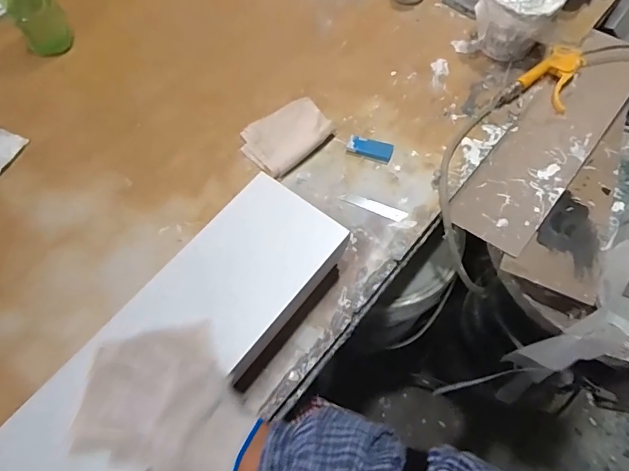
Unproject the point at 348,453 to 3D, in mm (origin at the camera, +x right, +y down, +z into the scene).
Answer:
(27, 177, 353)

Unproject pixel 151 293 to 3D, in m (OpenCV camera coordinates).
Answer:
(-0.185, 0.066, 0.494)

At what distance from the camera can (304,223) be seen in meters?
0.52

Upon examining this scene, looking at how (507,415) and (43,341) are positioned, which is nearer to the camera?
(43,341)

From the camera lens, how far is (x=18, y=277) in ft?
1.97

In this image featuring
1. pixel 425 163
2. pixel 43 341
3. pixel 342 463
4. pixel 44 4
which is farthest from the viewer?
pixel 44 4

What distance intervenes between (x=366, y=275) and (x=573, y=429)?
1047 millimetres

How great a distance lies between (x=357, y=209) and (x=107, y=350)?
0.37 meters

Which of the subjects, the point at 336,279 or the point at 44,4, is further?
the point at 44,4

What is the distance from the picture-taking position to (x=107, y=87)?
2.471 feet

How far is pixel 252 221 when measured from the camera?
0.53 meters

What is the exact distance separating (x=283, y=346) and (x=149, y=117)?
1.457 feet

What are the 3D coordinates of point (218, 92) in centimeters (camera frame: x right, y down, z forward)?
(-16.5, -24.7, 74.9)

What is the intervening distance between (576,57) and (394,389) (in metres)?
0.95

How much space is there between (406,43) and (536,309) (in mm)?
514

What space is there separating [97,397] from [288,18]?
70.7cm

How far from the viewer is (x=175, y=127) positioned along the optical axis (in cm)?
71.3

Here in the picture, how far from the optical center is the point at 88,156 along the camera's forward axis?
2.265 ft

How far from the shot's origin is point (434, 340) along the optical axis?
1.22 meters

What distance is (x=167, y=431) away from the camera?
0.38 metres

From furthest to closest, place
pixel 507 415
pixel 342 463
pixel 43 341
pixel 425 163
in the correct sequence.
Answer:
1. pixel 507 415
2. pixel 425 163
3. pixel 43 341
4. pixel 342 463

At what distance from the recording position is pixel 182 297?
0.49m
